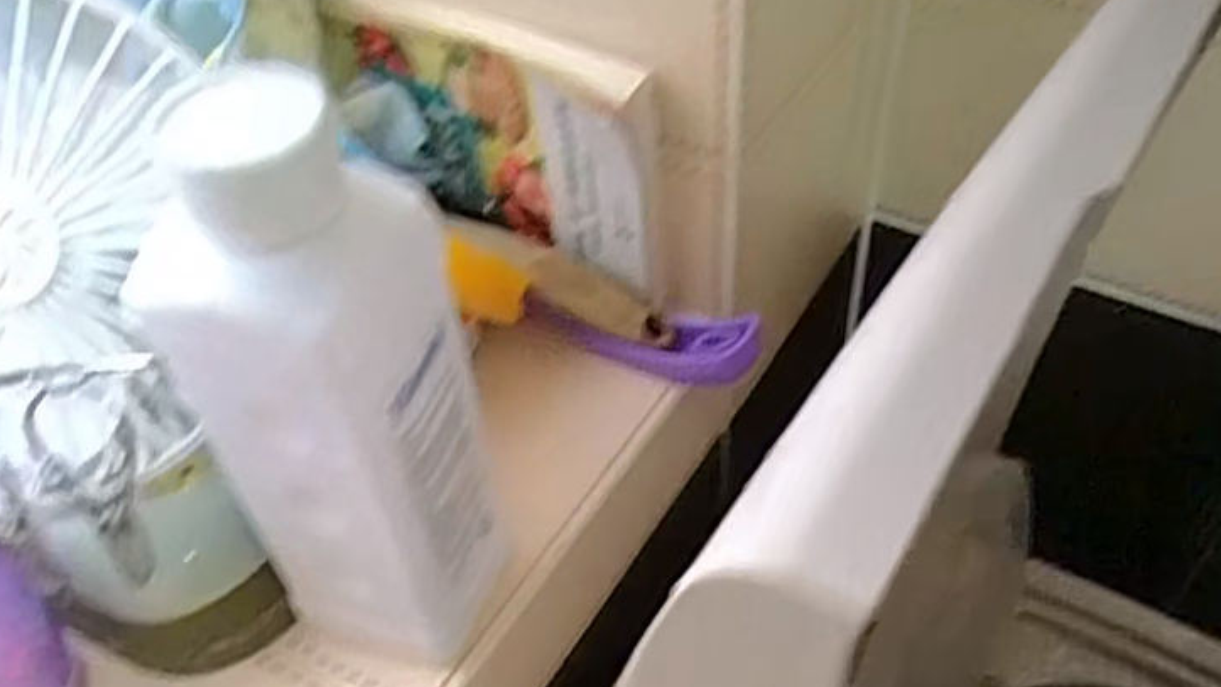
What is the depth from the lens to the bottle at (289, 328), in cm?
30.7
